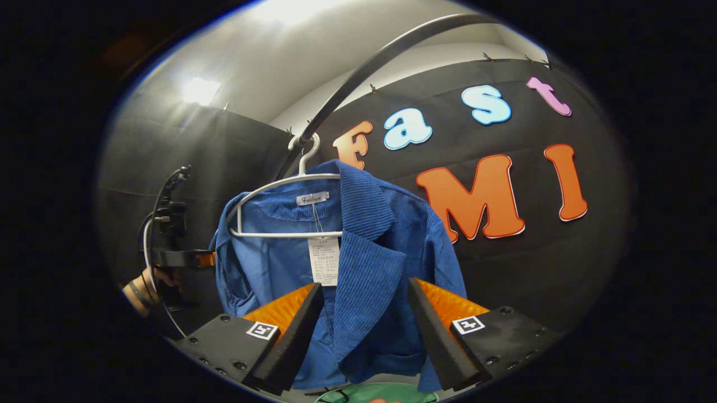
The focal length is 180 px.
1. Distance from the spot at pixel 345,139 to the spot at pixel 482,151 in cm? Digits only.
71.4
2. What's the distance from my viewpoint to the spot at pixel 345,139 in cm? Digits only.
94.3
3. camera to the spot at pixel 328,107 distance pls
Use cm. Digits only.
21.6
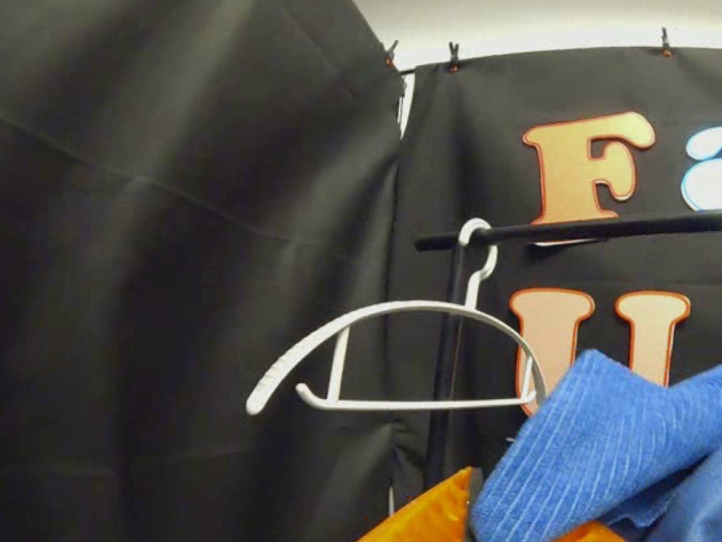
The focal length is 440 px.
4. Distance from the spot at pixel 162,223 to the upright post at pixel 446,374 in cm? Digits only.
39.3
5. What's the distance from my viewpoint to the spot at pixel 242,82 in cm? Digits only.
58.3
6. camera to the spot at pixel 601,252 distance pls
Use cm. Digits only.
65.5
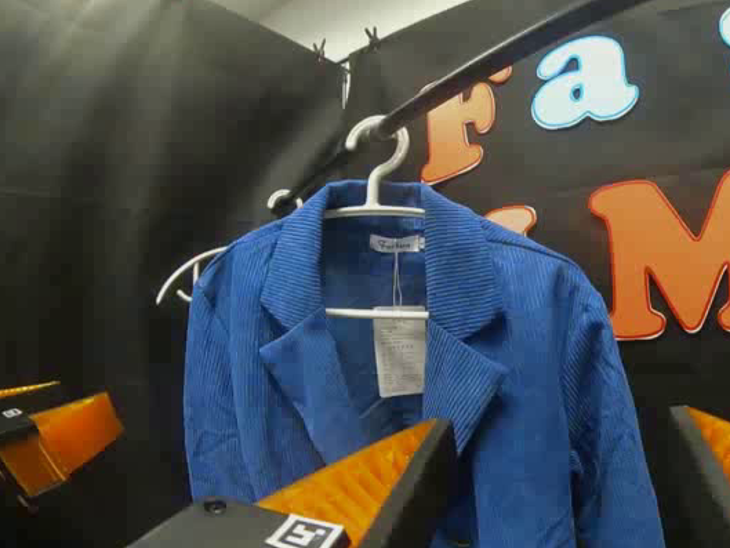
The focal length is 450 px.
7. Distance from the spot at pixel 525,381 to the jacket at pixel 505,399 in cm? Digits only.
2.2
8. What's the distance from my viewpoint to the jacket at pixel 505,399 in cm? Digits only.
31.0
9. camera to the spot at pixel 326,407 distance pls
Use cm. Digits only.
36.1
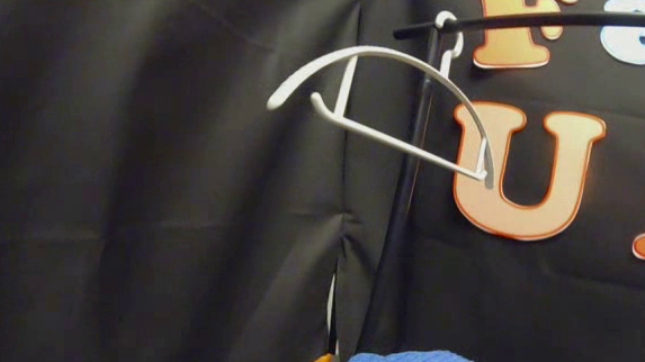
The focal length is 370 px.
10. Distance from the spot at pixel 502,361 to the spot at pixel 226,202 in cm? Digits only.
69.5
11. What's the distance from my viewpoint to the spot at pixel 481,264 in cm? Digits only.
68.9
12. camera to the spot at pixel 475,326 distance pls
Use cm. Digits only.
67.7
